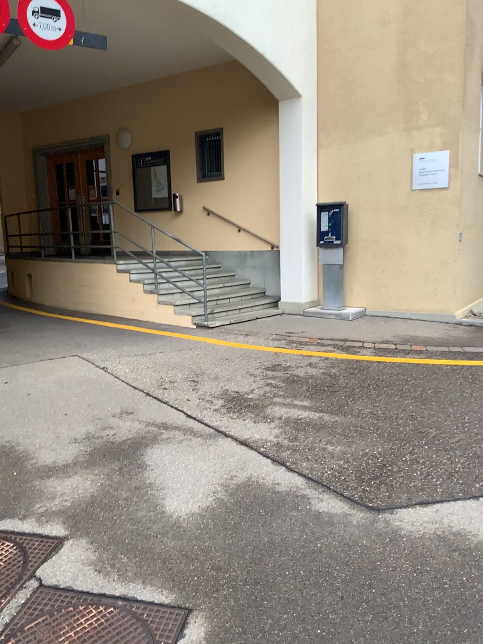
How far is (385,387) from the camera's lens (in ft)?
15.7

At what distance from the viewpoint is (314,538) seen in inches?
103

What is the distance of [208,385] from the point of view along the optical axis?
16.1 feet

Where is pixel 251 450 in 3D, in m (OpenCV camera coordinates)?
(0.07, 0.91, 3.59)

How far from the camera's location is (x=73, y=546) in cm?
257

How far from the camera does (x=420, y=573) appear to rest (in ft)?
7.73

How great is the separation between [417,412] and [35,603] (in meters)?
3.03

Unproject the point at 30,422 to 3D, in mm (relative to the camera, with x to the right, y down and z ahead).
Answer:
(-1586, 812, 4027)

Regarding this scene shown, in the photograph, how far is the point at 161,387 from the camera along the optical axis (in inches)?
190

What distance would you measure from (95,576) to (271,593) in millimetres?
779

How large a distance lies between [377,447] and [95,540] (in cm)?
192

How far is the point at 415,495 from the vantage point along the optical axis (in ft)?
9.83

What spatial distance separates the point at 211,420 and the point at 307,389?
3.45 feet

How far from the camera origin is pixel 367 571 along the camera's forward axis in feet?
7.81

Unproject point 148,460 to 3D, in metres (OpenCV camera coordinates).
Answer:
(-0.59, 0.94, 3.44)

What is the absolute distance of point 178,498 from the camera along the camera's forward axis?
299 centimetres

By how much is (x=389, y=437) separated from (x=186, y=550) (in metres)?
1.81
